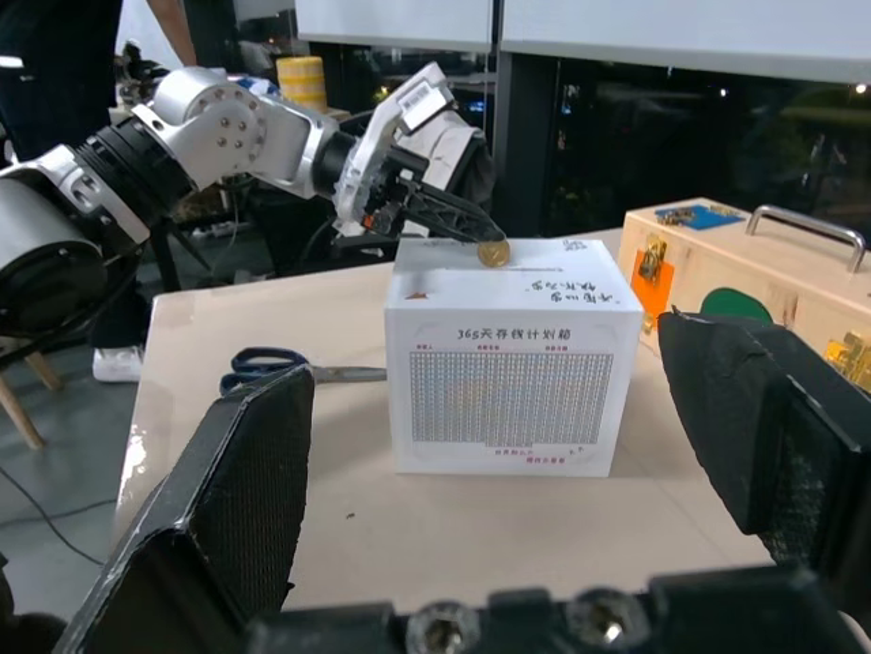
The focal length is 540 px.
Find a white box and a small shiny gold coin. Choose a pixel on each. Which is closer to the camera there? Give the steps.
White box: pixel (512, 357), depth ≈ 34.9 cm
Small shiny gold coin: pixel (494, 252), depth ≈ 39.1 cm
Depths: 34.9 < 39.1
Closer: white box
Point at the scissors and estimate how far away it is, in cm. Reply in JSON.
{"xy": [252, 364], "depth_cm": 50.4}
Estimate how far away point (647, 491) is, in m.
0.406
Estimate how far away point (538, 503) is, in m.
0.389
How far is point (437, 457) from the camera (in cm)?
39.2
